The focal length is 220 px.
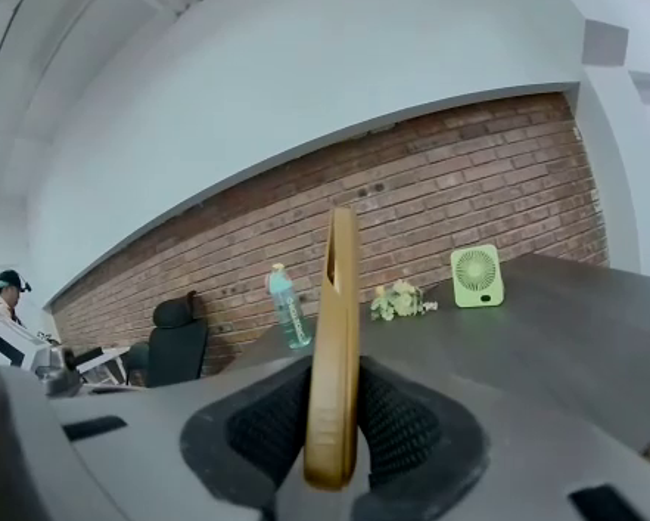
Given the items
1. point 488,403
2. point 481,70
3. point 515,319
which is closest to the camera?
point 488,403

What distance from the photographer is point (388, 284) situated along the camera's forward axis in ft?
2.928

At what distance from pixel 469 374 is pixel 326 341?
36.9cm

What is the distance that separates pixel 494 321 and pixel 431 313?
19.6cm

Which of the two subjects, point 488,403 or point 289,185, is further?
point 289,185

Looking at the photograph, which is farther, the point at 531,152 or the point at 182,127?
the point at 182,127

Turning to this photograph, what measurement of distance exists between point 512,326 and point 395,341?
0.276 metres

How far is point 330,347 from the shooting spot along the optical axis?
9.2cm

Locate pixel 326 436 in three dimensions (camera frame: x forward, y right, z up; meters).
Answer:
(0.075, 0.000, -0.069)

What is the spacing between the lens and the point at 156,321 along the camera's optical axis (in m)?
1.072

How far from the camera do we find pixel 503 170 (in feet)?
2.355

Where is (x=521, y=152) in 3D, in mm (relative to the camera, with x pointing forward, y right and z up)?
(683, 830, 456)

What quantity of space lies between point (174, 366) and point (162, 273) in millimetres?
579

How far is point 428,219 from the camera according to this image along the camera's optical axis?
0.824 metres

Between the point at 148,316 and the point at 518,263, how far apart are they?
6.833 ft

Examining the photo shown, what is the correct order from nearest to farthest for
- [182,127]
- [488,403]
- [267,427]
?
[267,427] → [488,403] → [182,127]

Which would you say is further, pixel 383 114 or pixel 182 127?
pixel 182 127

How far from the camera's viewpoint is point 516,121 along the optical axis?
2.182 feet

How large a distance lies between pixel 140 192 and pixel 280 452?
4.695ft

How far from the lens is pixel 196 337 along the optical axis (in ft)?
3.023

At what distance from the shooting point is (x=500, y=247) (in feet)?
2.499

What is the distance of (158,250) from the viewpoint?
1194 mm

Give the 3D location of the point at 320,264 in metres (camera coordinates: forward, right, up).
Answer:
(0.955, -0.020, -0.019)
